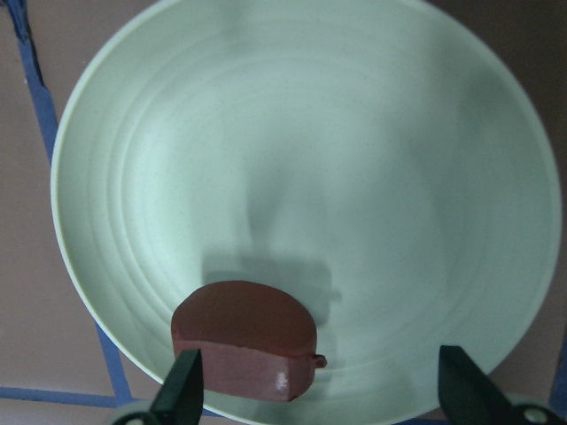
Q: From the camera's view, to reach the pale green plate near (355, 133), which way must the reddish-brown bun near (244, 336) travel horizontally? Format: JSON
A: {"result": "right"}
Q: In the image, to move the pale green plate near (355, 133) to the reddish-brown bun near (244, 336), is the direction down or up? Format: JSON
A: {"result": "down"}
